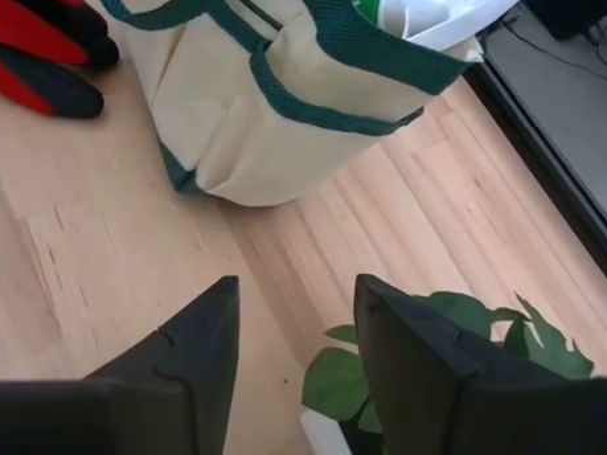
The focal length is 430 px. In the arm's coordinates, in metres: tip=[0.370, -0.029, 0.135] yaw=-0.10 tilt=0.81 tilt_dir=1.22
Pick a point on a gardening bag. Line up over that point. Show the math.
Gardening bag: at (277, 91)
Spot straight below the gripper: (212, 356)
Error right in the image ≈ 0.007 m
Error up in the image ≈ 0.097 m
Image right, in the arm's axes = (cos(yaw), sin(yaw)) = (cos(-0.10), sin(-0.10)) = (0.995, -0.100)
Image up, in the arm's axes = (-sin(yaw), cos(yaw)) = (0.100, 0.995)
Move = error right · image right + error up · image up = 0.007 · (0.995, -0.100) + 0.097 · (0.100, 0.995) = (0.017, 0.096) m
Target = tip + move = (0.370, -0.029) + (0.017, 0.096) = (0.387, 0.067) m
Distance to move = √(0.017² + 0.096²) = 0.097 m
Already lined up (within 0.02 m)? 0.097 ≥ 0.02, so no
